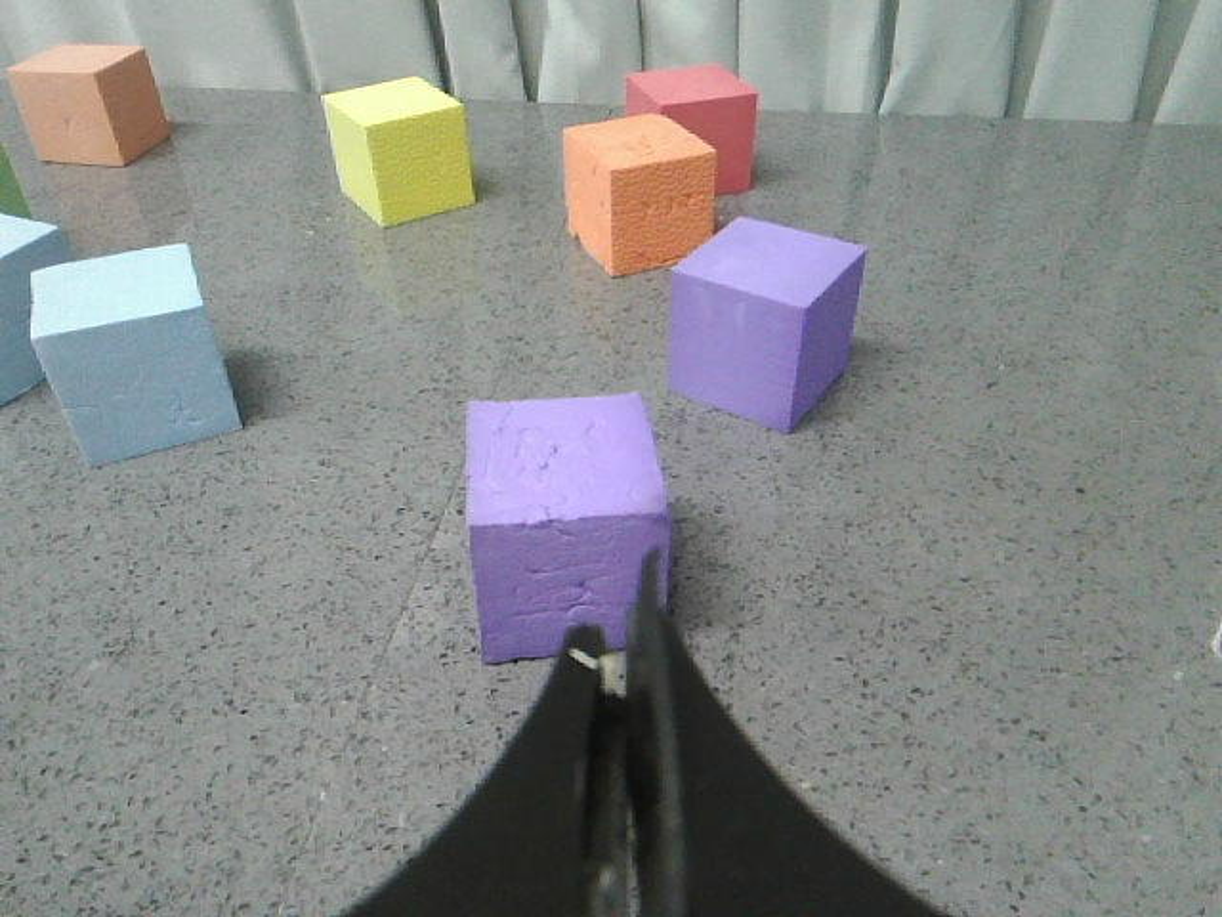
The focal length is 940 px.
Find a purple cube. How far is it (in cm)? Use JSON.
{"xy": [766, 295], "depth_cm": 36.0}
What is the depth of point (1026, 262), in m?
0.504
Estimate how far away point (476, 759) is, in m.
0.271
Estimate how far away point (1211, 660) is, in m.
0.296
